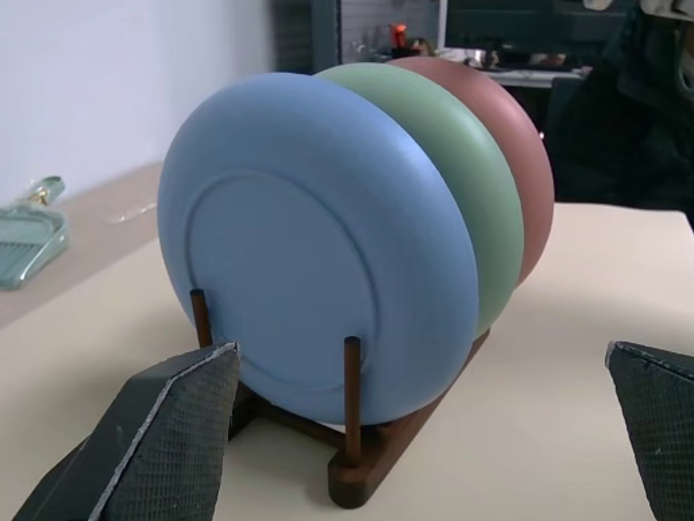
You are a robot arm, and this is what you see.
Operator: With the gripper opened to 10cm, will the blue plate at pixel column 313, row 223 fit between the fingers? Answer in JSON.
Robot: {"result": false}
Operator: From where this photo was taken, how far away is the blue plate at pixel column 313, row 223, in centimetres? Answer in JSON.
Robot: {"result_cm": 22.3}
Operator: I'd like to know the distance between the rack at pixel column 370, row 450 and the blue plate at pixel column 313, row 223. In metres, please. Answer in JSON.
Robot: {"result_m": 0.130}
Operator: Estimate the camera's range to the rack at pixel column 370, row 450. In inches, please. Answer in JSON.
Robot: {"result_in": 11.3}
